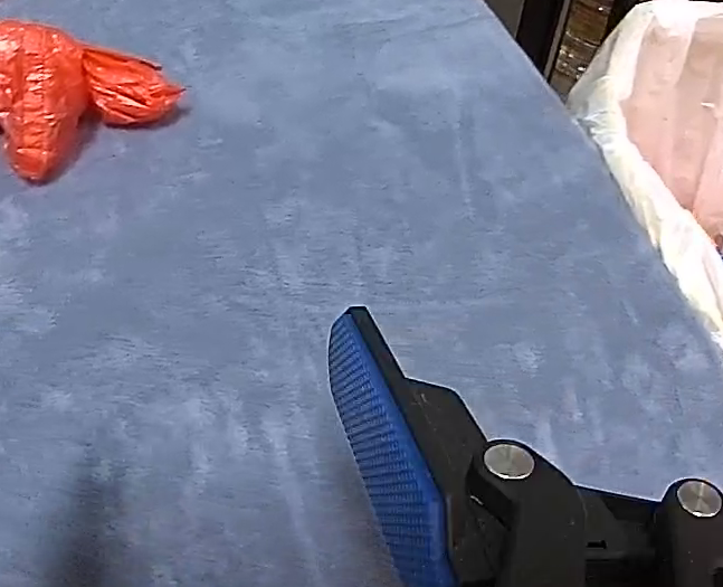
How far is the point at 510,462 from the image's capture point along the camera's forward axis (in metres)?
0.09

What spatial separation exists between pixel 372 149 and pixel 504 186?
0.05 metres

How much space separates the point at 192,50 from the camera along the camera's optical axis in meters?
0.28

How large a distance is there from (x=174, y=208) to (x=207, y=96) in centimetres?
5.8

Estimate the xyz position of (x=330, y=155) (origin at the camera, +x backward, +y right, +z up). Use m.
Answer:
(-0.253, -0.011, 0.050)

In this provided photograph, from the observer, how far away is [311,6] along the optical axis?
0.30 metres

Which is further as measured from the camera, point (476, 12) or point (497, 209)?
point (476, 12)

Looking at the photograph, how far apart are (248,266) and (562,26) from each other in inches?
44.33

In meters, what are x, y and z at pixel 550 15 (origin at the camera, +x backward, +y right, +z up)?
(-1.137, 0.359, 0.465)

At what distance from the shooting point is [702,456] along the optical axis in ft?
0.68

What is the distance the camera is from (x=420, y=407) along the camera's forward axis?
9.9cm

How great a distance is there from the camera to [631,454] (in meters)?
0.21

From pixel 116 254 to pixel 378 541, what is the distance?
4.89 inches

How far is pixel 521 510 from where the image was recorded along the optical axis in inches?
3.14

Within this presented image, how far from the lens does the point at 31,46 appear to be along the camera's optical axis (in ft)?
0.70

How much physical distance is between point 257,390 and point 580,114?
18.8 cm

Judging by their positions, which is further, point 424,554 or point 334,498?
point 334,498

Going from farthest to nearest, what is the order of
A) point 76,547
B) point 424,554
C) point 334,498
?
point 334,498 → point 76,547 → point 424,554

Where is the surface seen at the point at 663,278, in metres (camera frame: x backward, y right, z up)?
(-0.244, 0.115, 0.000)

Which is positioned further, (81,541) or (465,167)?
(465,167)

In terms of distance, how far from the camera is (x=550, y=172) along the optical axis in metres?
0.26

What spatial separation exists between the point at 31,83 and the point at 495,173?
0.573ft

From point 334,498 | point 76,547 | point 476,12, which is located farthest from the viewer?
point 476,12
